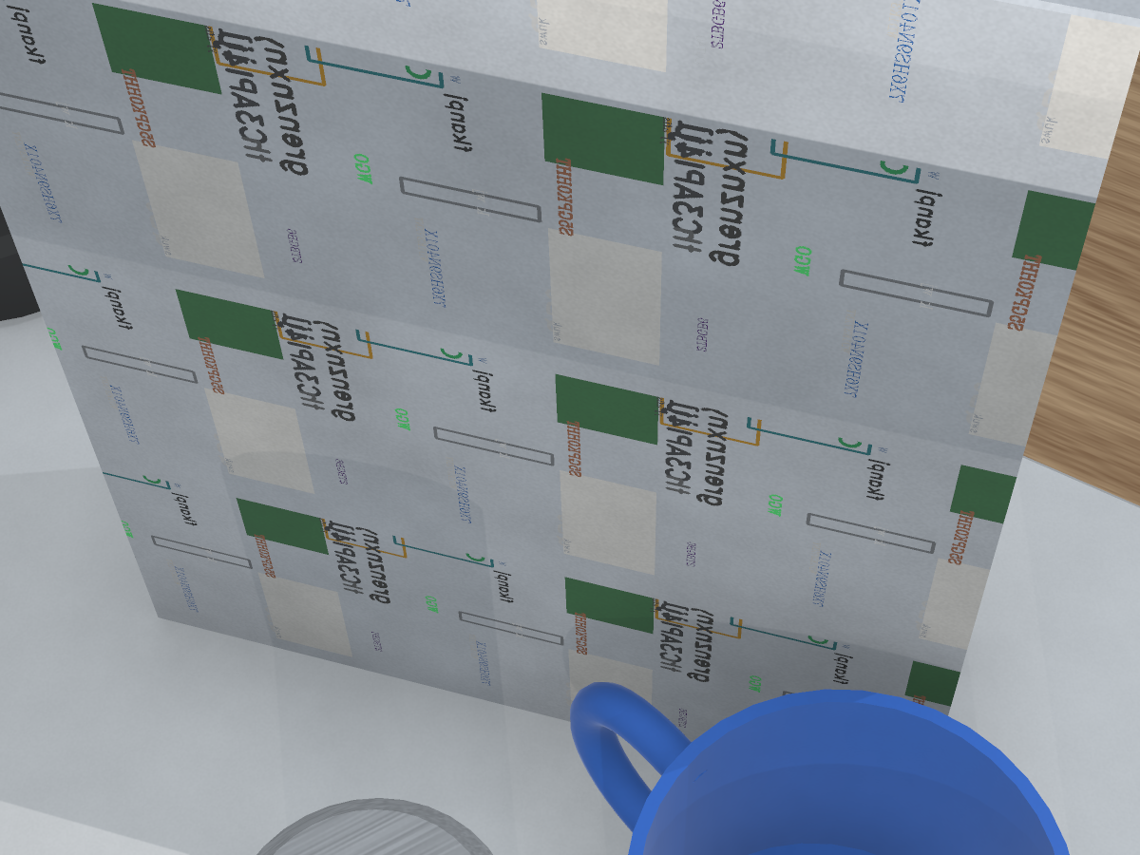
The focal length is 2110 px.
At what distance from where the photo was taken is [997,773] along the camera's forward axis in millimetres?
442

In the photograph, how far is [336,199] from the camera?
1.254 ft

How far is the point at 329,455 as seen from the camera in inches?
18.10

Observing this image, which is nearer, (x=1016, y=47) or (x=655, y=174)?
(x=1016, y=47)

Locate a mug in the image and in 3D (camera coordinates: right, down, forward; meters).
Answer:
(810, 779), at (0.055, 0.081, 0.482)

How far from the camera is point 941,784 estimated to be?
465 mm

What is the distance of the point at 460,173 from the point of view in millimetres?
366

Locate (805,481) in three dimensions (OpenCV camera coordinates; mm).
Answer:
(46, 11, 415)

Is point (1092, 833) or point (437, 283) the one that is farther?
point (1092, 833)

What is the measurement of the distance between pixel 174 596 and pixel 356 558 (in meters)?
0.070

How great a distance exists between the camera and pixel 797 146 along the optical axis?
1.102 ft

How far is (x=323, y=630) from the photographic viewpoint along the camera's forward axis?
1.751ft

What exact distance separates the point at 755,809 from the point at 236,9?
9.23 inches

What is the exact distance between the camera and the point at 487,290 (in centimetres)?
39.2

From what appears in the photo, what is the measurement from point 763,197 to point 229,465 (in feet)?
0.573

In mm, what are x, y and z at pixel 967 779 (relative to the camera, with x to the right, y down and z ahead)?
(86, 76, 455)

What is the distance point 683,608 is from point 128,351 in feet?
0.439

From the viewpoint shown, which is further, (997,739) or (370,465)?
(997,739)
